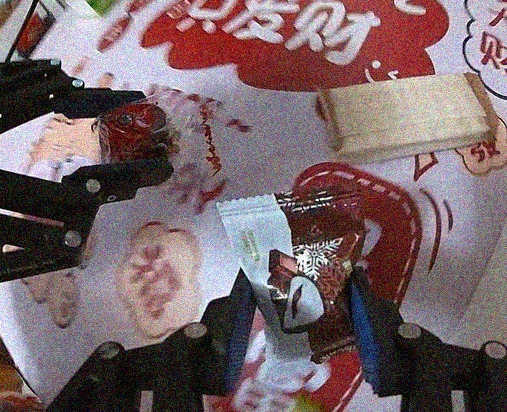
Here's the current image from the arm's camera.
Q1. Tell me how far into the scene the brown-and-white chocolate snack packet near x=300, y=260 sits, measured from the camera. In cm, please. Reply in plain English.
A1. It's about 10.5 cm away.

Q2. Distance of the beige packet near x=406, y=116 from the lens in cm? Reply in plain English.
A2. The depth is 18.8 cm.

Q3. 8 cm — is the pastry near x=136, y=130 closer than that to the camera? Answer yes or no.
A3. no

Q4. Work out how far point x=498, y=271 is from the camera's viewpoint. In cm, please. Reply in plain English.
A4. 15.0 cm from the camera.

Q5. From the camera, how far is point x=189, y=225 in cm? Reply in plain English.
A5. The depth is 23.7 cm.

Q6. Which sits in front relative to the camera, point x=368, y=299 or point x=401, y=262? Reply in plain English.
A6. Point x=368, y=299 is closest.

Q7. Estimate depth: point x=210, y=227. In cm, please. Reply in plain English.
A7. I'd estimate 23.0 cm.

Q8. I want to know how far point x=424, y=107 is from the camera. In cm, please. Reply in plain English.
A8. I'd say 18.4 cm.

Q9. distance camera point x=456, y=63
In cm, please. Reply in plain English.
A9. 19.3 cm from the camera.

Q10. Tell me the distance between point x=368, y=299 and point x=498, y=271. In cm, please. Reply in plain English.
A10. I get 14.5 cm.

